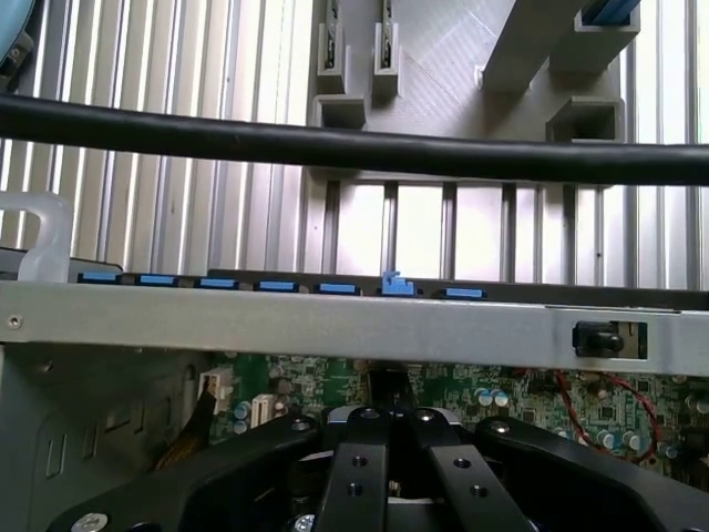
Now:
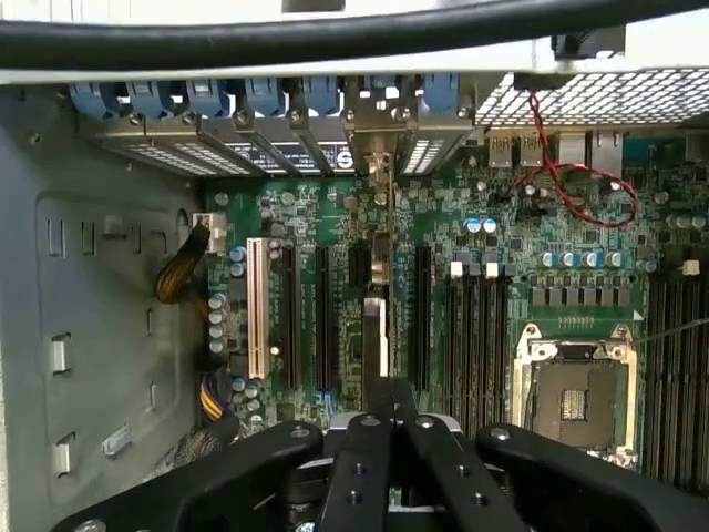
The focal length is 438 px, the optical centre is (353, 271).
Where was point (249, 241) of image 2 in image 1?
[255, 401]
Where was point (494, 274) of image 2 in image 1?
hidden
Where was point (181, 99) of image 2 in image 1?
hidden
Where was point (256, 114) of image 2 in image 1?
hidden
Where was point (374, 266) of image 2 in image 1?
hidden
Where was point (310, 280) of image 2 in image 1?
hidden
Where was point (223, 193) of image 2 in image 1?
hidden
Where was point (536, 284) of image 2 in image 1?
hidden
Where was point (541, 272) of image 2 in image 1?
hidden
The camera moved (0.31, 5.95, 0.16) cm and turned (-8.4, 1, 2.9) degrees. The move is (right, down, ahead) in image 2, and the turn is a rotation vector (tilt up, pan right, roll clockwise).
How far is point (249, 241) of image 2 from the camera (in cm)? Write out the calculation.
In image 1: (255, 401)
Lens distortion: small
Corrected for the turn = (255, 401) rotated by (8.4, -1, -2.9) degrees = (255, 339)
Disparity in y = 339 - 241 = 98 px
Pixels from centre = 339 - 271 = 68 px
Depth = (focal length × move down - pixels from centre × move ahead) / disparity = (438 × 5.95 - 68 × 0.16) / 98 = (2606.1 - 10.88) / 98 = 2595.22 / 98 = 26.5 cm
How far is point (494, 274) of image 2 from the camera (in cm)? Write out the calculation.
In image 1: hidden, so can't triangulate
Estimated depth ≈ 25.0 cm
